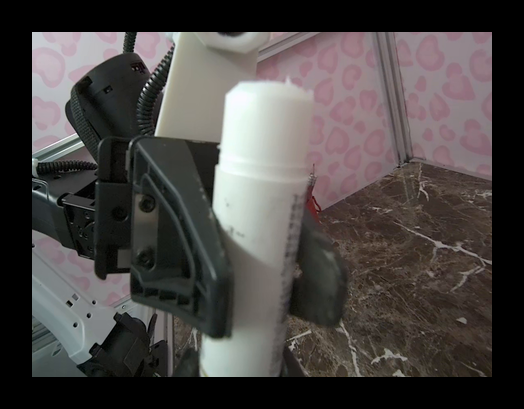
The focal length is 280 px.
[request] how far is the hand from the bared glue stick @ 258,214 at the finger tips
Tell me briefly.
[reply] About 5.2cm.
